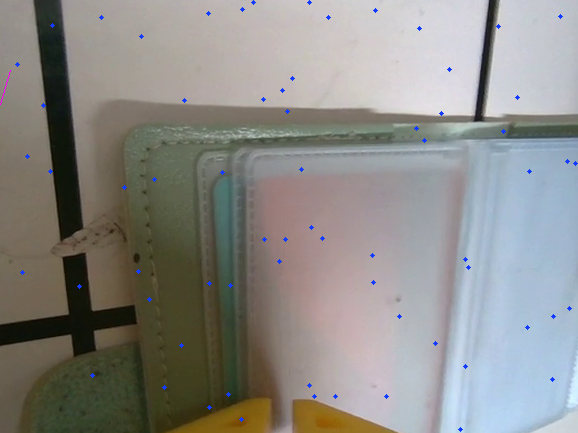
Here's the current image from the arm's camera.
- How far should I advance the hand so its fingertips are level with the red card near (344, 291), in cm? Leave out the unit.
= 1.8
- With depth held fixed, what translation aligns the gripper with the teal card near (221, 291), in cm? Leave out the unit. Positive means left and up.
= (+1.2, +2.8)
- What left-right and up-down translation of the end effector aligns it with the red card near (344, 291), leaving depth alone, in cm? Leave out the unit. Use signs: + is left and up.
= (-1.4, +2.2)
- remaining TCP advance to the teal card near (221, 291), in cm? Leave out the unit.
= 0.7
